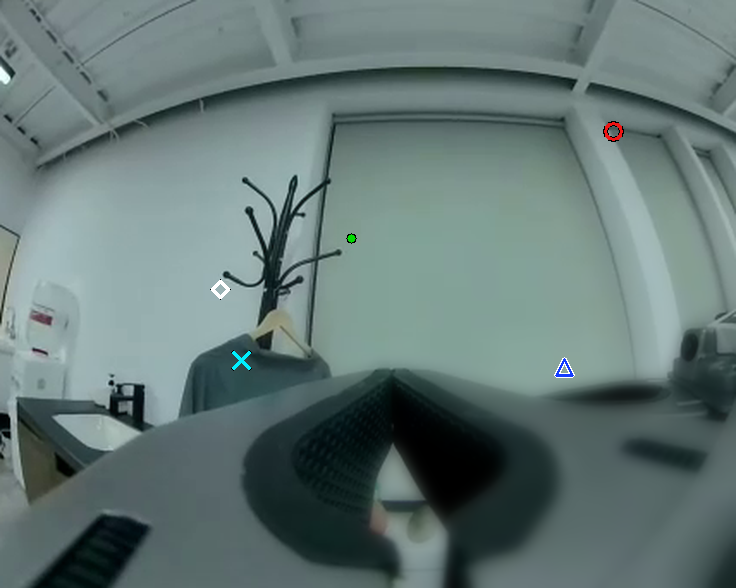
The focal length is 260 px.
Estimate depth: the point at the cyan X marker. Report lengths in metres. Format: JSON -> {"result_m": 0.58}
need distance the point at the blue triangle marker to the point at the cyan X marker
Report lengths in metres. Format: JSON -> {"result_m": 1.28}
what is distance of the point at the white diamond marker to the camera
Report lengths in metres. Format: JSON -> {"result_m": 1.12}
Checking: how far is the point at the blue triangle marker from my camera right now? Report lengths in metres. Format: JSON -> {"result_m": 1.02}
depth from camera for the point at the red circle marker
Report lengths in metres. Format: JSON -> {"result_m": 1.16}
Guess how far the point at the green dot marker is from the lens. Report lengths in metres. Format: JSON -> {"result_m": 1.28}
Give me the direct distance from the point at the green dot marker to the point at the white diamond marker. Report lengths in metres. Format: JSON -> {"result_m": 0.67}
